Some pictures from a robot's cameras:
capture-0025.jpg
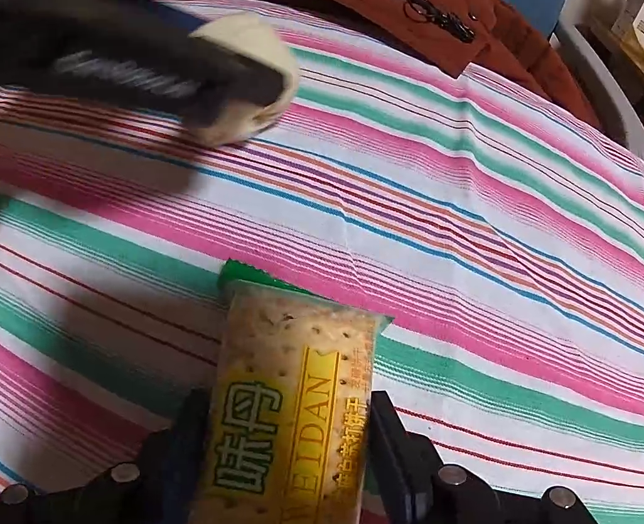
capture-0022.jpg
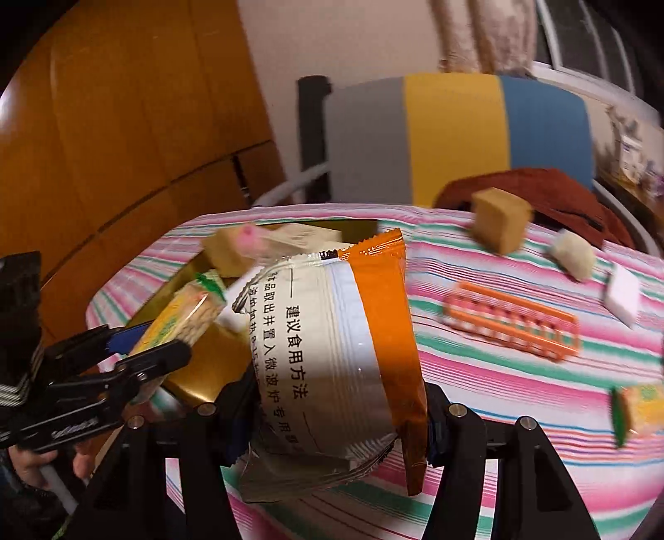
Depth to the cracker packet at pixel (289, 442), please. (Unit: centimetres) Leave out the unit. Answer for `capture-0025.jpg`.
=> 10
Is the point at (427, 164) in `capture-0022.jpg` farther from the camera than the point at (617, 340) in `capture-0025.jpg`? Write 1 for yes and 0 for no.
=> 1
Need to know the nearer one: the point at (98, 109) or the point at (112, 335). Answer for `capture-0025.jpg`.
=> point at (112, 335)
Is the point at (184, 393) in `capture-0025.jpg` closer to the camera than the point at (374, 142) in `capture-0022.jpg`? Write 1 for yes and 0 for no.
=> 1
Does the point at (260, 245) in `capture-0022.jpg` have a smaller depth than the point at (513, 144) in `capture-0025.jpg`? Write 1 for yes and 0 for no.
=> 0
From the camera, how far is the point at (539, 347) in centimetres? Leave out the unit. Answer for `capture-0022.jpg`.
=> 17
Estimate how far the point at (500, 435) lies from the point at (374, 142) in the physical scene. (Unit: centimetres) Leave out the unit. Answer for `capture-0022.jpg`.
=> 105
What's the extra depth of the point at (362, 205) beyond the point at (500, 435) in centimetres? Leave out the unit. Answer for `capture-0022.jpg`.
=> 43
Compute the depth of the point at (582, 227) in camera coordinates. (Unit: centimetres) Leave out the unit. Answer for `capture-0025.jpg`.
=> 20
